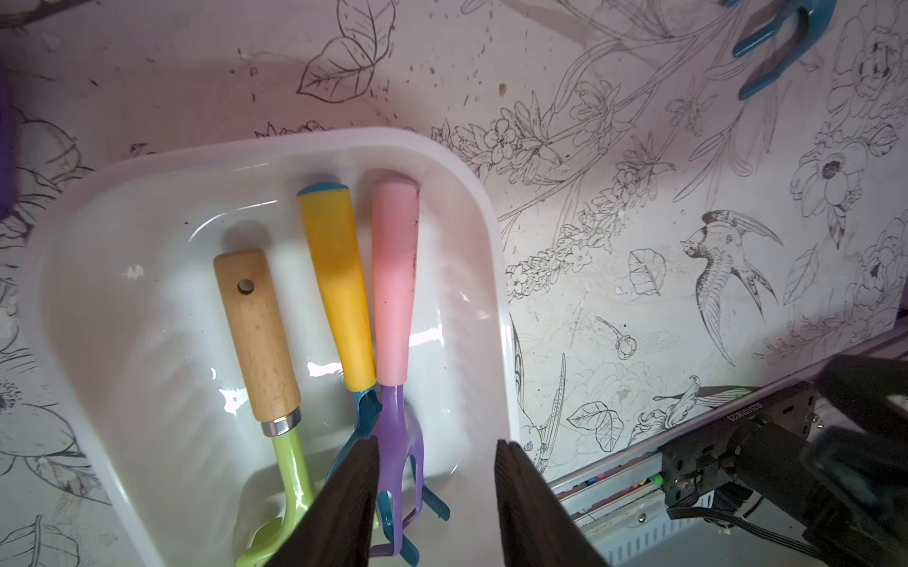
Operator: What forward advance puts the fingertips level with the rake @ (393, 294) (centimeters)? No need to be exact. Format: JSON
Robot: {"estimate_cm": 7}
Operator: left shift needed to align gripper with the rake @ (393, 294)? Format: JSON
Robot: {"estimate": true}
